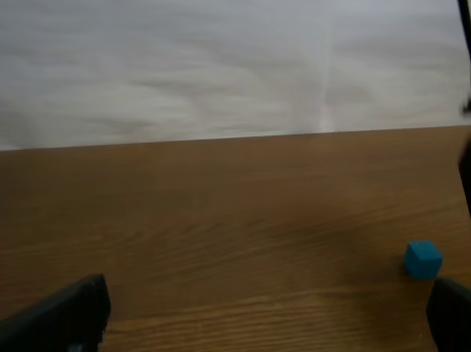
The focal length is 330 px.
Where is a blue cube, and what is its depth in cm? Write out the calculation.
Location: (423, 258)
Edge pixels: (423, 241), (423, 279)
Apparent size = 279 - 241 = 38 px
Physical size ≈ 3.9 cm
Distance from the camera = focal length × physical size / apparent size = 330 × 3.9 / 38 = 33.9 cm
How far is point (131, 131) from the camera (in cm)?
60.4
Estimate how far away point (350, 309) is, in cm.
31.0
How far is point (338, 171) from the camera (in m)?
0.543
